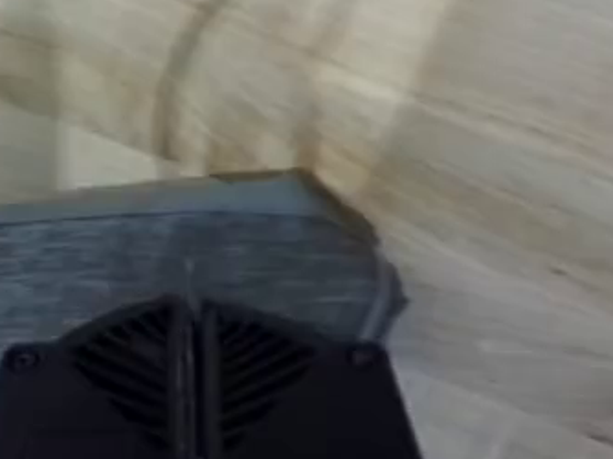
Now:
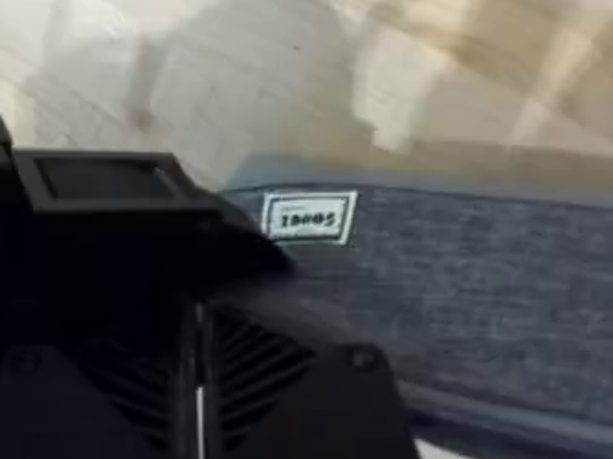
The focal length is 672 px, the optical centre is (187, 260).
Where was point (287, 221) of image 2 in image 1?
out of view
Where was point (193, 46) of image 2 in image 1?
out of view
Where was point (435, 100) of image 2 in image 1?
out of view
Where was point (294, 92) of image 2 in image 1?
out of view
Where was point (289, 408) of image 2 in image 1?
on the gripper
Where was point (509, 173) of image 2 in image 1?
[67, 189]
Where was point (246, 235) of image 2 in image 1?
out of view
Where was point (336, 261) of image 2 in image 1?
out of view
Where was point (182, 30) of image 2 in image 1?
out of view
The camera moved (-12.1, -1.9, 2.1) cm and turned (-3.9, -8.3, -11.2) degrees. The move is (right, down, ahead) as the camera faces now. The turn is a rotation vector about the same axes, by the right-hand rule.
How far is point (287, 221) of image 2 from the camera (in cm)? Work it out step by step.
Match in image 1: out of view, so can't triangulate
Estimated depth ≈ 24.9 cm
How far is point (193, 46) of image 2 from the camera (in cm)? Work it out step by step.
Match in image 1: out of view, so can't triangulate
Estimated depth ≈ 28.8 cm
